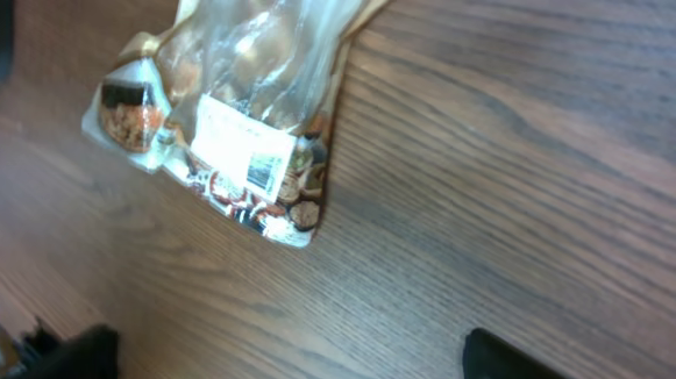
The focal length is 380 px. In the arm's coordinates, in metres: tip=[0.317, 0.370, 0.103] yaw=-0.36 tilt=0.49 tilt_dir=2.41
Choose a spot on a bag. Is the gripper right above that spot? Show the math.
Bag: pixel (214, 104)
Where the gripper would land: (398, 228)
Error right in the picture: about -0.078 m
Error up in the picture: about 0.059 m
Picture right, in the arm's axes = (cos(yaw), sin(yaw)) = (cos(-0.36), sin(-0.36)) = (0.936, -0.352)
Picture up, in the arm's axes = (-sin(yaw), cos(yaw)) = (0.352, 0.936)
Move = error right * picture right + error up * picture up = -0.078 * (0.936, -0.352) + 0.059 * (0.352, 0.936) = (-0.052, 0.083) m
Goal = tip + move = (0.317, 0.370) + (-0.052, 0.083) = (0.265, 0.453) m
Length of the move = sqrt((-0.052)^2 + 0.083^2) = 0.098 m
Lined up (within 0.02 m)? 0.098 >= 0.02, so no
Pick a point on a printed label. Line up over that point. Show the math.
Printed label: pixel (240, 145)
Where the gripper would land: (398, 228)
Error right in the picture: about -0.067 m
Error up in the picture: about 0.041 m
Picture right, in the arm's axes = (cos(yaw), sin(yaw)) = (cos(-0.36), sin(-0.36)) = (0.936, -0.352)
Picture up, in the arm's axes = (-sin(yaw), cos(yaw)) = (0.352, 0.936)
Move = error right * picture right + error up * picture up = -0.067 * (0.936, -0.352) + 0.041 * (0.352, 0.936) = (-0.048, 0.062) m
Goal = tip + move = (0.317, 0.370) + (-0.048, 0.062) = (0.269, 0.432) m
Length of the move = sqrt((-0.048)^2 + 0.062^2) = 0.078 m
Already lined up (within 0.02 m)? 0.078 >= 0.02, so no
